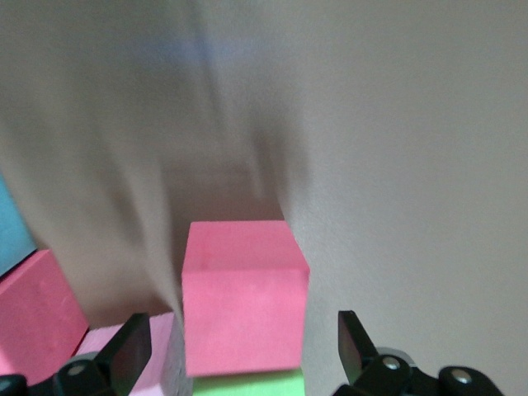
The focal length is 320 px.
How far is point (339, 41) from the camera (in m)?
0.178
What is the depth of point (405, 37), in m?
0.182
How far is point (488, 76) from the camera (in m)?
0.194
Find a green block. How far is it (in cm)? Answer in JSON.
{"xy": [279, 383], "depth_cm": 16.9}
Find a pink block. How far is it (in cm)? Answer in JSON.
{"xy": [246, 271], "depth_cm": 14.7}
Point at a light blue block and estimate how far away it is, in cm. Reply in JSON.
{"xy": [17, 245], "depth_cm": 17.8}
